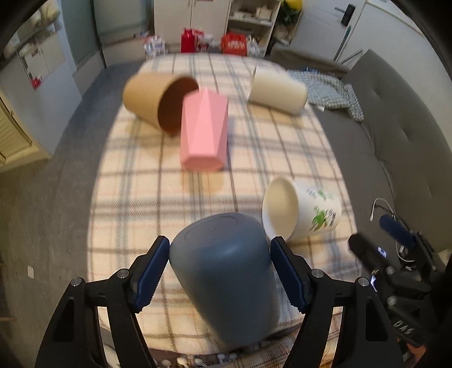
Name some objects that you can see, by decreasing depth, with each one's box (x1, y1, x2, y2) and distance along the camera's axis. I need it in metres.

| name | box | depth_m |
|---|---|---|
| checkered cloth | [287, 70, 364, 122] | 0.661 |
| white paper cup | [248, 67, 308, 115] | 0.243 |
| checkered cloth | [88, 54, 360, 355] | 0.202 |
| pink faceted cup | [180, 88, 229, 171] | 0.186 |
| brown paper cup | [123, 73, 199, 135] | 0.171 |
| white paper cup | [262, 177, 342, 241] | 0.163 |

